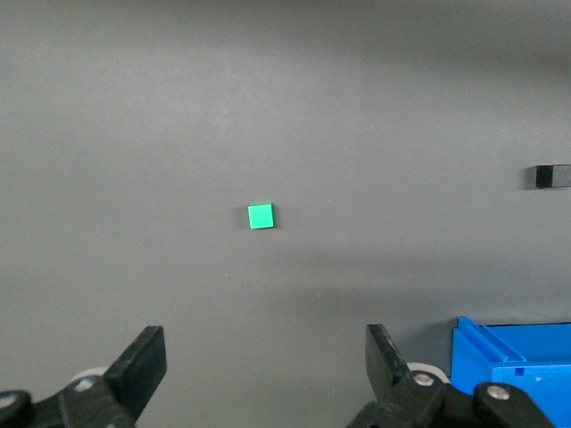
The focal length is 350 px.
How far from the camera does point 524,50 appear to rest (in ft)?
1.76

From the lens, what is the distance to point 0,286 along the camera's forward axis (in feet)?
1.91

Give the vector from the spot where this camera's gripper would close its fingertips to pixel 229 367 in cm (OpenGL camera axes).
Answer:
(-9.3, -20.2, -44.3)

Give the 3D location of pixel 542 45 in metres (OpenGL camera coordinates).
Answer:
(0.398, 0.269, -0.536)

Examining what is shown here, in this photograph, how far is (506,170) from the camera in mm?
565

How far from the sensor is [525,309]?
59.9 centimetres

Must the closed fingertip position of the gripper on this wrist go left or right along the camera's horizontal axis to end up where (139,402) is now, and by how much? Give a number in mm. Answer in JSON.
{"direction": "left", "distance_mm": 45}

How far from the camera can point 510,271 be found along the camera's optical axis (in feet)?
1.93

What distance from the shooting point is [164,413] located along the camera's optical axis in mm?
619

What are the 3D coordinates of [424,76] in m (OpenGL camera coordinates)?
(0.214, 0.223, -0.541)

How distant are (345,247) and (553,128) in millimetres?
387

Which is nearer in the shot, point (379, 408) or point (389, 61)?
point (379, 408)

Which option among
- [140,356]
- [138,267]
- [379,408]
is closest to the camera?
[379,408]

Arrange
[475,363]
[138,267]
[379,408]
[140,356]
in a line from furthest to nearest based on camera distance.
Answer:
1. [138,267]
2. [475,363]
3. [140,356]
4. [379,408]

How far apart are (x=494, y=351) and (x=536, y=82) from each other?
1.385 feet

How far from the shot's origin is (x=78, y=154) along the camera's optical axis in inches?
21.72

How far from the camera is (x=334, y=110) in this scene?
1.792 feet

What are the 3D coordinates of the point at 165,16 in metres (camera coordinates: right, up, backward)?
(-0.187, 0.306, -0.521)

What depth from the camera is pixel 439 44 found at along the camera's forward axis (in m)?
0.53

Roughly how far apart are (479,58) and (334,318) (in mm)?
483

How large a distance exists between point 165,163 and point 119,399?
48.8cm

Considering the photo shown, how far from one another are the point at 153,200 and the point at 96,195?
3.62 inches

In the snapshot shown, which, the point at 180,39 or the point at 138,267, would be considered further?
the point at 138,267

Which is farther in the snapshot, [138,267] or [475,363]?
[138,267]

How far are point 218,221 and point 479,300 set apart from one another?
0.47 m

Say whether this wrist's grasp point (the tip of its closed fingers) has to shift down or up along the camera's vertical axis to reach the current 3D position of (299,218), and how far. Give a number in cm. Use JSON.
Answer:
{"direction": "up", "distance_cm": 6.2}

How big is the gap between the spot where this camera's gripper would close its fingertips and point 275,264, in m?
0.42
